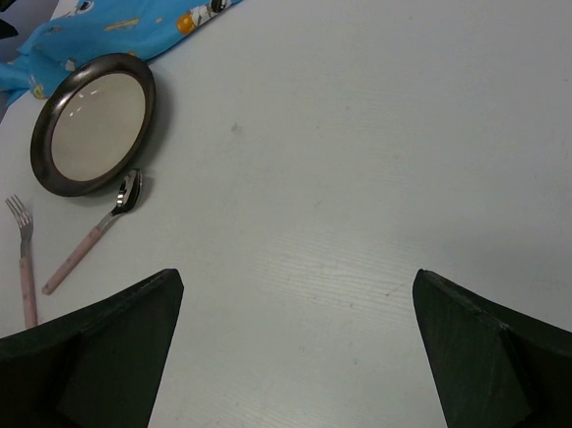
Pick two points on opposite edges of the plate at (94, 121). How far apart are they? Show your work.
Physical size: about 22.2 cm
Opposite edges: (42, 185), (144, 63)
Size in pixels = sqrt((144 - 42)^2 + (185 - 63)^2) = 159 px
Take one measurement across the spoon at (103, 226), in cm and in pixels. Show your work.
Physical size: about 17.2 cm
Opposite edges: (65, 278), (141, 176)
Size in pixels = sqrt((141 - 65)^2 + (278 - 176)^2) = 127 px
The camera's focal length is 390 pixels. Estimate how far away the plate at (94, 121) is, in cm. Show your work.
Distance from the camera = focal length * physical size / size in pixels = 390 * 22.2 / 159 = 54.5 cm
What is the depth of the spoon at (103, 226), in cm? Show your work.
Distance from the camera = focal length * physical size / size in pixels = 390 * 17.2 / 127 = 52.8 cm
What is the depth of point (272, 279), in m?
0.405
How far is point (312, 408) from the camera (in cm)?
35.5
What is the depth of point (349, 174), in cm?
40.8
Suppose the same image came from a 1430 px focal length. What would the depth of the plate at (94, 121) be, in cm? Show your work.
Distance from the camera = focal length * physical size / size in pixels = 1430 * 22.2 / 159 = 199.7 cm
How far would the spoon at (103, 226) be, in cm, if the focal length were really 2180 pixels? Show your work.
Distance from the camera = focal length * physical size / size in pixels = 2180 * 17.2 / 127 = 295.2 cm
